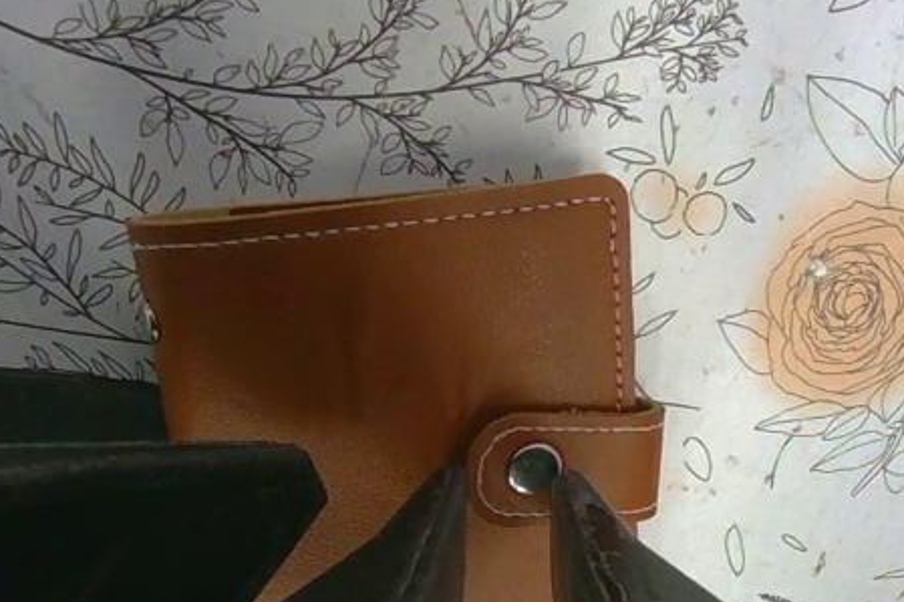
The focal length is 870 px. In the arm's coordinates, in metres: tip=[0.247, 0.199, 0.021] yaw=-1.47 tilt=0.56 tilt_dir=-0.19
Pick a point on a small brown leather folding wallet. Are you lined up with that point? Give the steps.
Small brown leather folding wallet: pixel (399, 327)
Spot straight below the gripper: (506, 486)
Error right in the image ≈ -0.017 m
Error up in the image ≈ 0.030 m
Image right, in the arm's axes = (cos(yaw), sin(yaw)) = (cos(-1.47), sin(-1.47)) = (0.101, -0.995)
Image up, in the arm's axes = (-sin(yaw), cos(yaw)) = (0.995, 0.101)
Move = error right × image right + error up × image up = -0.017 × (0.101, -0.995) + 0.030 × (0.995, 0.101) = (0.028, 0.020) m
Target = tip + move = (0.247, 0.199) + (0.028, 0.020) = (0.275, 0.219) m
Length of the move = √(0.028² + 0.020²) = 0.034 m
Lined up (within 0.02 m)? 0.034 ≥ 0.02, so no
